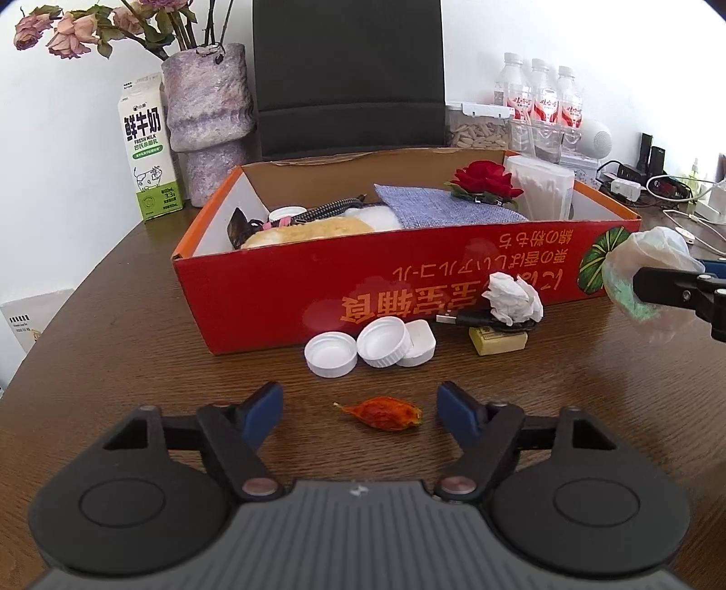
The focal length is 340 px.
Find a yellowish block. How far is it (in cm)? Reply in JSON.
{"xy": [488, 341], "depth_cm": 18.6}
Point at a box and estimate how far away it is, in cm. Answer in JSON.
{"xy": [271, 296], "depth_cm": 18.0}
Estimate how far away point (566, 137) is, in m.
0.486
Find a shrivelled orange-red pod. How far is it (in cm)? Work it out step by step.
Pixel: (391, 415)
Edges: (373, 427), (381, 396)
Size in pixels = sqrt((381 - 373)^2 + (427 - 396)^2) = 32 px
Actual size ≈ 1.5 cm
Distance from the camera = focal length * actual size / size in pixels = 340 * 1.5 / 32 = 15.9 cm
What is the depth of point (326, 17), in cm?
32.6
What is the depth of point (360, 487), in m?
0.059
